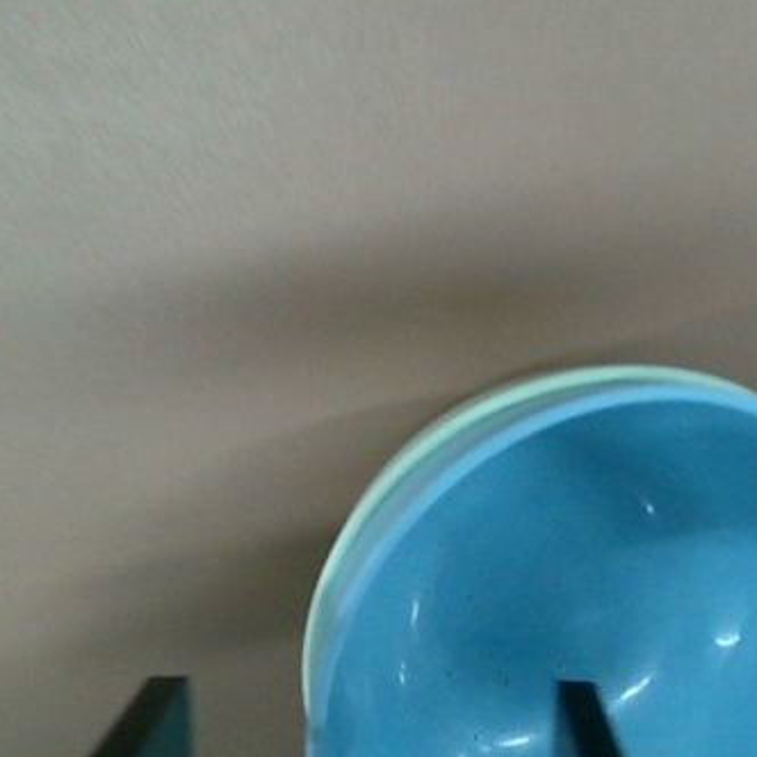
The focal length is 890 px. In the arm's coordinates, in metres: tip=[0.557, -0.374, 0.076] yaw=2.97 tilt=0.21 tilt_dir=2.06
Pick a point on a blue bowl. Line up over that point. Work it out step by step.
Blue bowl: at (648, 625)
Where the gripper would land: (354, 584)
Error right in the image: about 0.077 m
Error up in the image: about -0.021 m
Image right, in the arm's axes = (cos(yaw), sin(yaw)) = (cos(2.97), sin(2.97)) = (-0.985, 0.171)
Image up, in the arm's axes = (-sin(yaw), cos(yaw)) = (-0.171, -0.985)
Move = error right * image right + error up * image up = 0.077 * (-0.985, 0.171) + (-0.021) * (-0.171, -0.985) = (-0.072, 0.034) m
Goal = tip + move = (0.557, -0.374) + (-0.072, 0.034) = (0.485, -0.340) m
Distance to move = sqrt((-0.072)^2 + 0.034^2) = 0.080 m
Lined up already (within 0.02 m)? 0.080 >= 0.02, so no
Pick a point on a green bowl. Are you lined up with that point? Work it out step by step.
Green bowl: at (347, 539)
Where the gripper would land: (354, 584)
Error right in the image: about -0.003 m
Error up in the image: about 0.022 m
Image right, in the arm's axes = (cos(yaw), sin(yaw)) = (cos(2.97), sin(2.97)) = (-0.985, 0.171)
Image up, in the arm's axes = (-sin(yaw), cos(yaw)) = (-0.171, -0.985)
Move = error right * image right + error up * image up = -0.003 * (-0.985, 0.171) + 0.022 * (-0.171, -0.985) = (-0.001, -0.022) m
Goal = tip + move = (0.557, -0.374) + (-0.001, -0.022) = (0.556, -0.396) m
Distance to move = sqrt((-0.001)^2 + (-0.022)^2) = 0.022 m
Lined up (within 0.02 m)? 0.022 >= 0.02, so no
